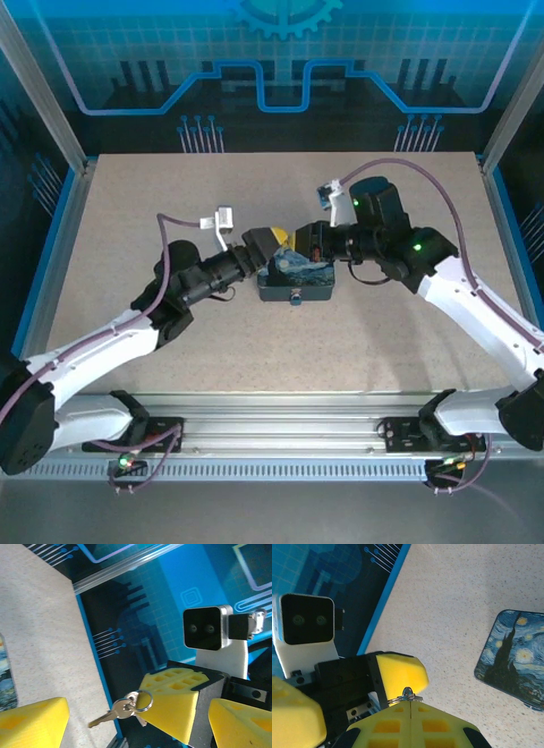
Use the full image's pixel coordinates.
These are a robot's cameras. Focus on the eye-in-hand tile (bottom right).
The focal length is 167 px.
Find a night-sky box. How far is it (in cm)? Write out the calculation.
Location: (510, 654)
Edge pixels: (508, 609), (508, 694)
Apparent size = 694 - 609 = 85 px
True size ~ 13.6 cm
Distance = focal length * true size / apparent size = 167 * 13.6 / 85 = 26.7 cm
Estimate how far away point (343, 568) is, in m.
0.626
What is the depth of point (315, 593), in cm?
59.3
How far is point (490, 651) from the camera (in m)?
0.276
